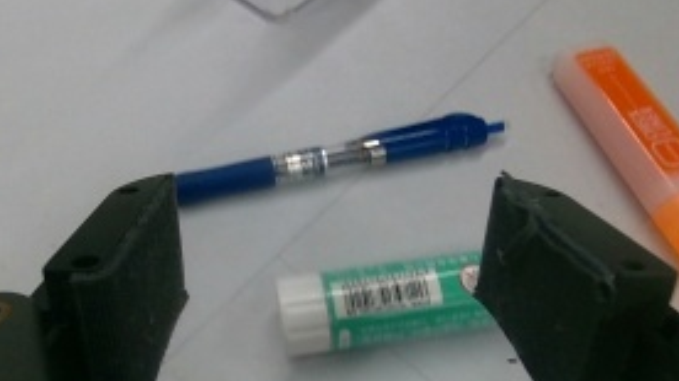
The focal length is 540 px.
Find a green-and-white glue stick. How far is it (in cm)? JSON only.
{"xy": [357, 308], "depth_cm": 15.9}
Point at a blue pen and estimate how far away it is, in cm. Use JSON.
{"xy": [458, 131], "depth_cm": 20.8}
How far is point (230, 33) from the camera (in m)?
0.245
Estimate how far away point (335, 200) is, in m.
0.204
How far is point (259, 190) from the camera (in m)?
0.206
